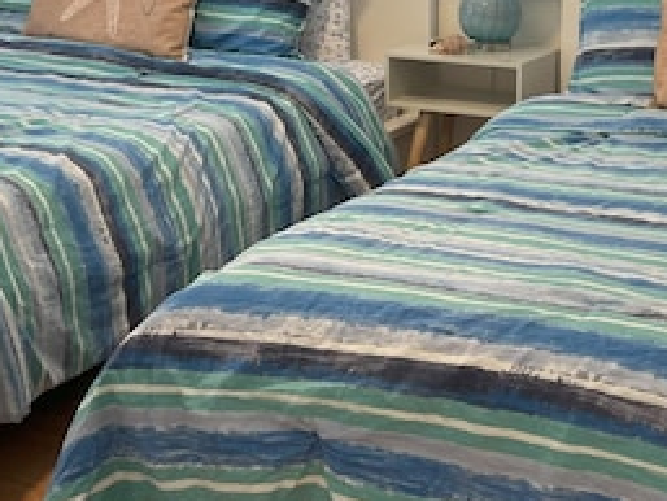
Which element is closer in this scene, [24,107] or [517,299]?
[517,299]

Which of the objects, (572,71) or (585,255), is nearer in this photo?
(585,255)

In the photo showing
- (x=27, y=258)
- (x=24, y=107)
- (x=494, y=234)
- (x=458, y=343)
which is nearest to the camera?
(x=458, y=343)

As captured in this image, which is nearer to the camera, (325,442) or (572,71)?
(325,442)

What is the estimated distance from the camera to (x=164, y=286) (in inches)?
109

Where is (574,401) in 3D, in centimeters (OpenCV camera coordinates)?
(29, 18, 159)

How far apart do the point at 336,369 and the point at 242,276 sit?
0.25m

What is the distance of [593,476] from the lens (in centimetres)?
158

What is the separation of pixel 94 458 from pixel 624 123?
130cm

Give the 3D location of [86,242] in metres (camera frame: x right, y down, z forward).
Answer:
(-0.46, -0.02, 2.60)

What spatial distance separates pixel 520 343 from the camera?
5.45ft

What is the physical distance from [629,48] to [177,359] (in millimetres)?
1471

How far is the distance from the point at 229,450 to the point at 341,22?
6.41 feet

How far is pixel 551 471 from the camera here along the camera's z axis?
5.27 feet

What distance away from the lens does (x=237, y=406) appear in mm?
1824

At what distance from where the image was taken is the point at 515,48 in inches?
138

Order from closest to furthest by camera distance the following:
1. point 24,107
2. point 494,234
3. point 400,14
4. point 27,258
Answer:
point 494,234 → point 27,258 → point 24,107 → point 400,14

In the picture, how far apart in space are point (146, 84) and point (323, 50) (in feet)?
1.97

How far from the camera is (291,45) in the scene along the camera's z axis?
11.4 ft

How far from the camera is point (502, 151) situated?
99.7 inches

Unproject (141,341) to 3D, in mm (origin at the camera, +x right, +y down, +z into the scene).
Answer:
(-264, 124, 1908)

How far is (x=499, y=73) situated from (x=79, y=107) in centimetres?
118

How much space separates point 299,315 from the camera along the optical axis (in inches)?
71.6
